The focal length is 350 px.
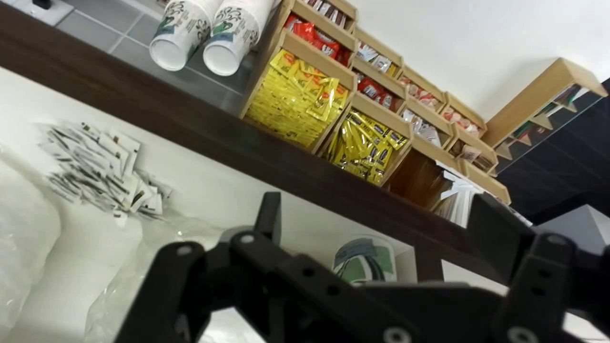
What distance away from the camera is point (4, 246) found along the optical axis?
0.323 meters

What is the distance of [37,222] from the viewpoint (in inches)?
13.29

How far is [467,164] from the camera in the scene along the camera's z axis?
0.843 m

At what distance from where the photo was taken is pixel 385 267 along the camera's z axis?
330 millimetres

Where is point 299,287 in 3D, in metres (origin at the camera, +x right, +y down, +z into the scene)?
(-0.002, 0.028, 0.086)

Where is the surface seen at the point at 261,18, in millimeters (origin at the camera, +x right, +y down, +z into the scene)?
(-87, -287, 651)

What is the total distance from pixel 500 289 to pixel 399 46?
2.158ft

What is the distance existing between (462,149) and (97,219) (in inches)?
32.30

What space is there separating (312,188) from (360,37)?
61.4 centimetres

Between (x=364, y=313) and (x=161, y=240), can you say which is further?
(x=161, y=240)

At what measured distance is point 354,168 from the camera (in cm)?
73.7

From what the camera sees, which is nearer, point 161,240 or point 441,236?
point 161,240

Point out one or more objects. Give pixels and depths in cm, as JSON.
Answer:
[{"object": "top cabinet", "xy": [190, 131], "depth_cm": 28.6}, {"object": "printed cup", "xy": [364, 259], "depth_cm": 33.2}, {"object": "plastic bag", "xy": [24, 219], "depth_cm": 32.7}]

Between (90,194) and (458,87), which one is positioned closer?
(90,194)

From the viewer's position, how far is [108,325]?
405 millimetres

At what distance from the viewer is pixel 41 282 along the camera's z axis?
425 mm

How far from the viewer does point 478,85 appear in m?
0.949

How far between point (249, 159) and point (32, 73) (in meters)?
0.162
